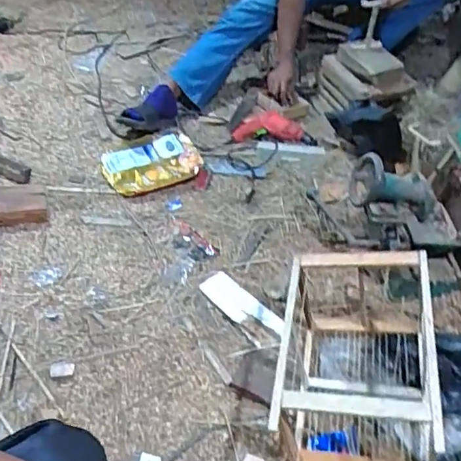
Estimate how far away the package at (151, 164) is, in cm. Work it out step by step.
Endpoints: (105, 179), (197, 149)
Actual size ~ 29.2 cm
Size in the image = sqrt((197 - 105)**2 + (179 - 149)**2) = 97 px
Focal length ~ 510 px
Depth = focal length * actual size / size in the image = 510 * 29.2 / 97 = 153.5 cm
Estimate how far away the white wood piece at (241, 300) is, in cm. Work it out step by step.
Endpoints: (207, 278), (279, 337)
Actual size ~ 21.2 cm
Size in the image = sqrt((279 - 207)**2 + (337 - 278)**2) = 93 px
Depth = focal length * actual size / size in the image = 510 * 21.2 / 93 = 116.3 cm
